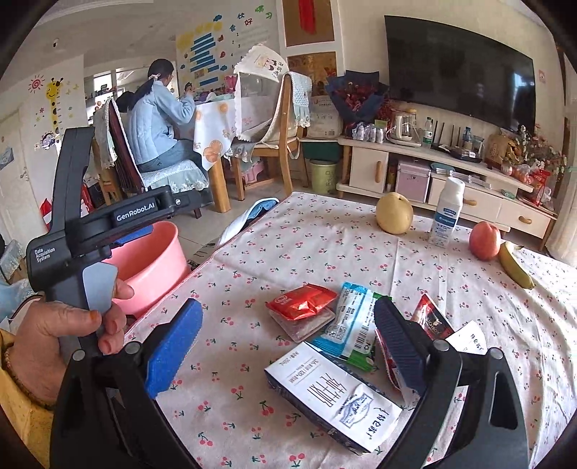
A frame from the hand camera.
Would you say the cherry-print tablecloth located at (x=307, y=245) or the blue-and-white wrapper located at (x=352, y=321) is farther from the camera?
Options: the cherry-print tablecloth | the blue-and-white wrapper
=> the cherry-print tablecloth
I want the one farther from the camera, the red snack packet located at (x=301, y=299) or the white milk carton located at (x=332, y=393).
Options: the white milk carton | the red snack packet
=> the red snack packet
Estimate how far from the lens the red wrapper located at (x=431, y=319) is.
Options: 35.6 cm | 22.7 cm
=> 22.7 cm
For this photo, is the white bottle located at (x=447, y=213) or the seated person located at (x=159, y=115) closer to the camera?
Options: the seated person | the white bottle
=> the white bottle
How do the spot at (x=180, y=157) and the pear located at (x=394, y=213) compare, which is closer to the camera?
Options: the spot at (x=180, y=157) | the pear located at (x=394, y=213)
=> the pear located at (x=394, y=213)
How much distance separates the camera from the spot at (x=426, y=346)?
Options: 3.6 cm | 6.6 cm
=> 6.6 cm
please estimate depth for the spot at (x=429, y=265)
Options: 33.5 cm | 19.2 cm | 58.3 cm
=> 33.5 cm
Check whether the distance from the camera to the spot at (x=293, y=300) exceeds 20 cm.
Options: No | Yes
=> Yes
